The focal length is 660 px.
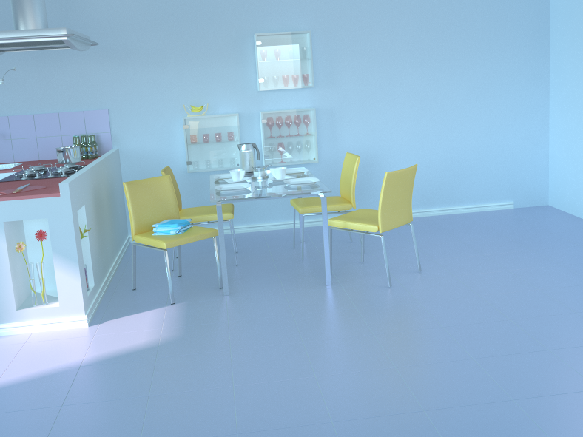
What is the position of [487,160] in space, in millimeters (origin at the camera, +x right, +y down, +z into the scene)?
(1736, -517, 5785)

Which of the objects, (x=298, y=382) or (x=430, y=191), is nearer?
(x=298, y=382)

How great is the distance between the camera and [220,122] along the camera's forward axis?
17.3 ft

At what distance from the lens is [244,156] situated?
191 inches

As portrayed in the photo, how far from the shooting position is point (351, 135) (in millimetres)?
5592

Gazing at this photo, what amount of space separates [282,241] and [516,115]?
7.75 feet

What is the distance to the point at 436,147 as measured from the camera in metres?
5.70

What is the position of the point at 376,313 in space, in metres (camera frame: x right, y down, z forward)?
(0.46, 0.51, 3.53)

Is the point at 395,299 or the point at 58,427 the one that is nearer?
the point at 58,427

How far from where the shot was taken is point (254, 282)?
13.9ft

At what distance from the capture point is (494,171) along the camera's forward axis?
5.81 meters

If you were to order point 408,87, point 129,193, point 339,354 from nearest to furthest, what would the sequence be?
1. point 339,354
2. point 129,193
3. point 408,87

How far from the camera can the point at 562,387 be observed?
260 cm

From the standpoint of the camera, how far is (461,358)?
9.60ft

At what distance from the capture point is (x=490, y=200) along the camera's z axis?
5864 mm

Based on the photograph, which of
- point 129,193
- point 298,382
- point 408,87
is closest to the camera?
point 298,382

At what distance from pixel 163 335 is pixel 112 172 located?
191 cm

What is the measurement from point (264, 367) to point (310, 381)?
0.27 metres

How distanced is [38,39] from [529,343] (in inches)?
124

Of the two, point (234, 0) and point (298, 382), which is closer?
point (298, 382)

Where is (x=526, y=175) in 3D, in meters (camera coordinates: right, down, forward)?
(2.10, -0.38, 5.86)

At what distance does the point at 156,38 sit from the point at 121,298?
2267 millimetres

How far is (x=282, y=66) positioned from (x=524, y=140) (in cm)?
226
